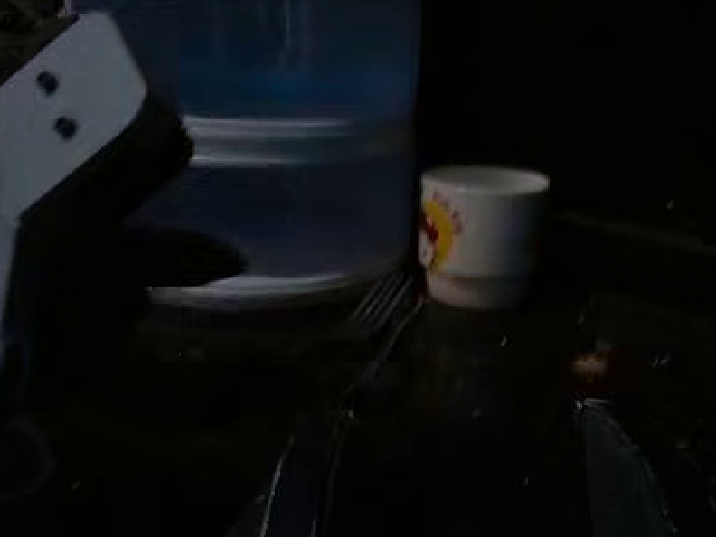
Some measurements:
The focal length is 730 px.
> I need to know: is the spot at 20,380 nearer the camera than the spot at 546,205 is?
Yes.
> What's the distance from my viewpoint to the spot at 47,480 (cm)? A rough figure will do. Just the number.
28
> Estimate the camera's range to the spot at 266,492. Use cm. A rough figure will do. Just the number.
9
> Is distance camera to the spot at 228,454 smaller than 48 cm?
Yes.
> From the spot at 546,205, how far is the spot at 47,480 (cm)? A rough figure will do. Just the number.
32
> The spot at 481,239 is how far from the camera (cm)? A rough figure will do. Just the number.
45
> From this vantage point, how far off is the spot at 384,160 (cm)? A rough figure will do. Just the number.
48
